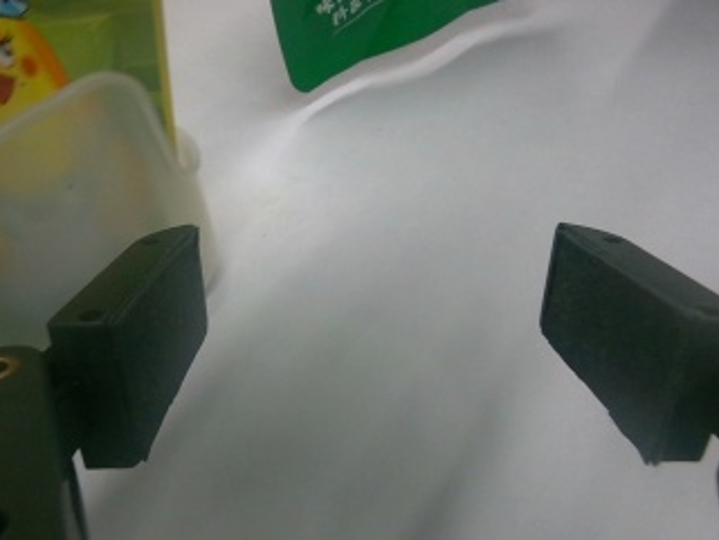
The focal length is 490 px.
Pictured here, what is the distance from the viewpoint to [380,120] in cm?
23.6

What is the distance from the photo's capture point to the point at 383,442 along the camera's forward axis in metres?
0.140

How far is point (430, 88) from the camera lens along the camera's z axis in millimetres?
251

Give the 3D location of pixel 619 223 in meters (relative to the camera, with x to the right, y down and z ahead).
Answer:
(0.098, -0.017, 0.187)

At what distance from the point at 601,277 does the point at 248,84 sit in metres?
0.229

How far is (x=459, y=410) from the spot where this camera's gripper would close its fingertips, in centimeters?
6.6

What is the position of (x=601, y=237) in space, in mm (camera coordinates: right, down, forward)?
(48, -6, 97)

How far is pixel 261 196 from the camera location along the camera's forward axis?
0.207 m

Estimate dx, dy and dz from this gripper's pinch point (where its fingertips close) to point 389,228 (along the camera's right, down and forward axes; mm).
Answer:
(10, -12, 84)

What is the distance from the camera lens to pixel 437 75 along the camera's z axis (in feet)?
0.848

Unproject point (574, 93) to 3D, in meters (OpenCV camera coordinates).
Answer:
(0.105, -0.087, 0.242)

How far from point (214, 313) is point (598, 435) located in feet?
0.416

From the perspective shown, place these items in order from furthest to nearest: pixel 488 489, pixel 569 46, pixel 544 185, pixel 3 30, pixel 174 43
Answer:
1. pixel 174 43
2. pixel 569 46
3. pixel 544 185
4. pixel 488 489
5. pixel 3 30

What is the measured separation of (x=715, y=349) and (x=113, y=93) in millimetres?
123

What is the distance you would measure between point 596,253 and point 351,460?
87 mm

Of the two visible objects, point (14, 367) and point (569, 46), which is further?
point (569, 46)

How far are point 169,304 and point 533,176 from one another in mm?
164

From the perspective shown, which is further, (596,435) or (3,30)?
(596,435)

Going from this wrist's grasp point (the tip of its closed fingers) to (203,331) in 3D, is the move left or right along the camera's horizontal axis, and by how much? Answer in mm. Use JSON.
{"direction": "left", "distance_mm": 36}

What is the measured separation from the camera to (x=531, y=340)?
0.158 meters

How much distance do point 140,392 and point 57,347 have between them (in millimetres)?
14

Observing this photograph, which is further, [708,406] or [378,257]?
[378,257]

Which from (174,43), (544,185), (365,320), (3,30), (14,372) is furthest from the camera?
(174,43)

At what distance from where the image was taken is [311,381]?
0.503 feet

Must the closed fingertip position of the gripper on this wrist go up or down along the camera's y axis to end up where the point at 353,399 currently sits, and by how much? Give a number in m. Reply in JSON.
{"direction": "down", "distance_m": 0.044}

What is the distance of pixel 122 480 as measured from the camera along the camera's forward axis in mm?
137

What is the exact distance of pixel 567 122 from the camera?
0.227m
